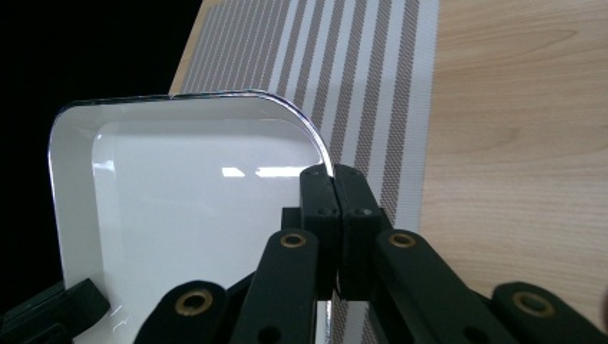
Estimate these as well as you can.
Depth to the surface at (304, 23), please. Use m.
Approximately 0.300 m.
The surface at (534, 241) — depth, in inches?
Approximately 6.1 in.
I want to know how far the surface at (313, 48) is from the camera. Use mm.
Approximately 283 mm.
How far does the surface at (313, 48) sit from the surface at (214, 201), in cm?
Approximately 18.8 cm.
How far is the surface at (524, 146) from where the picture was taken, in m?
Approximately 0.170 m.
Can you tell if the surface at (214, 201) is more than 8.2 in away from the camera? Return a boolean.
False
